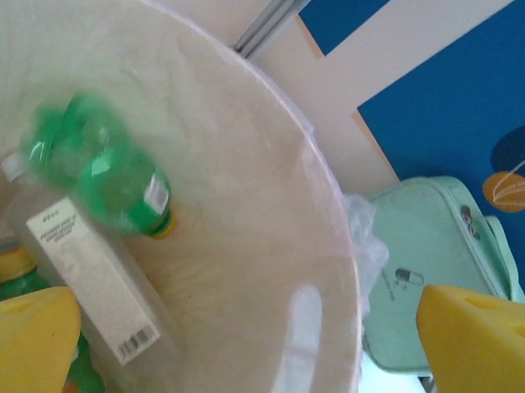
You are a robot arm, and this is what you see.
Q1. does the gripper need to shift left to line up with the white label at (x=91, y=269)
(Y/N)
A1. Y

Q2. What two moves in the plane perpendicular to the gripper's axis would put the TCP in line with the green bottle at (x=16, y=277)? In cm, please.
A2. 16.9 cm left, 12.2 cm down

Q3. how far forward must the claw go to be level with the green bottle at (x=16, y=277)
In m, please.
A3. 0.143 m

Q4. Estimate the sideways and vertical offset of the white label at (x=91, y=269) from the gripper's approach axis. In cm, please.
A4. 11.3 cm left, 11.5 cm down

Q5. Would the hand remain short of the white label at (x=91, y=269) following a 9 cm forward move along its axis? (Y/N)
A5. Y

